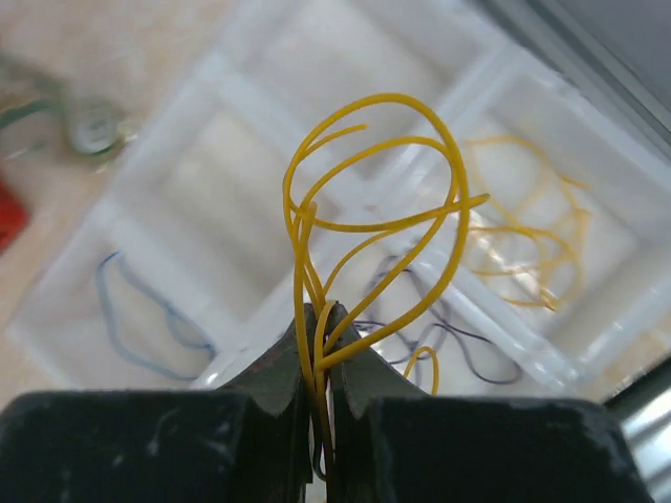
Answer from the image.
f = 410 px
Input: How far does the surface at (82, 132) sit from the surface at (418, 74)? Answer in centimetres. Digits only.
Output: 24.8
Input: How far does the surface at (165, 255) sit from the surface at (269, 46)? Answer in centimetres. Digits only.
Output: 18.4
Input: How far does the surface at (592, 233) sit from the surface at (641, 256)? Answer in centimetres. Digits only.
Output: 3.3
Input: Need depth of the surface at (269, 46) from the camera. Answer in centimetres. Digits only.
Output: 32.3
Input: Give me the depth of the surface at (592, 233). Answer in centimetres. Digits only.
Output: 29.1
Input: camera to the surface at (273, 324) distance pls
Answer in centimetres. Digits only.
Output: 25.8
